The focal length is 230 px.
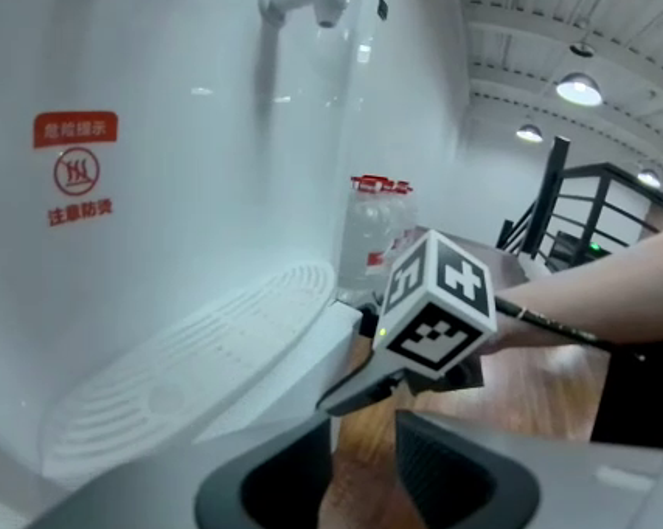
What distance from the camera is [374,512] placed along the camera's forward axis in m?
0.282

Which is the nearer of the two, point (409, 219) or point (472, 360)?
point (472, 360)

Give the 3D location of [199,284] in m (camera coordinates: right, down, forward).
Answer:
(-0.080, 0.011, 0.133)

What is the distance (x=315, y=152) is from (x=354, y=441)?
1.745ft

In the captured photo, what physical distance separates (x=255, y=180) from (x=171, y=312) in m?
0.098

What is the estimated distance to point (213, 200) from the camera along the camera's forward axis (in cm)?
13.0

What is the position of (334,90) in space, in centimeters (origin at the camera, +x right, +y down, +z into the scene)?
(0.1, -14.2, 17.2)

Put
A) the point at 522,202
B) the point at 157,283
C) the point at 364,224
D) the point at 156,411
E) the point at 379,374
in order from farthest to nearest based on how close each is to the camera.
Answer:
the point at 522,202, the point at 364,224, the point at 379,374, the point at 157,283, the point at 156,411

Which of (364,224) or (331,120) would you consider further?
(364,224)

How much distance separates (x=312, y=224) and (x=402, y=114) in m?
1.513

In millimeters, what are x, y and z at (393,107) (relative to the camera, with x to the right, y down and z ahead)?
(335, -897, 1198)

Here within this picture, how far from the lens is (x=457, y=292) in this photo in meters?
0.130

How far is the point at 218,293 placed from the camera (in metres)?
0.147

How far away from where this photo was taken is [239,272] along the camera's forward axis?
0.527 feet

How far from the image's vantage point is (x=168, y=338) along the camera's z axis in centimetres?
10.8

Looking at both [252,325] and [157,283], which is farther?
[252,325]

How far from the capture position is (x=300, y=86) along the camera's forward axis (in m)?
0.156

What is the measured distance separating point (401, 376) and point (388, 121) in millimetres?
1387

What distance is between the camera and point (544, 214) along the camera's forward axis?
5.080ft

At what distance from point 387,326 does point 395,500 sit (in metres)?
0.440

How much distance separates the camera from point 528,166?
3248 millimetres

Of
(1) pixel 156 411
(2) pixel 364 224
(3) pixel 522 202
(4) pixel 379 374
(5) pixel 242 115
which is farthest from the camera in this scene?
(3) pixel 522 202
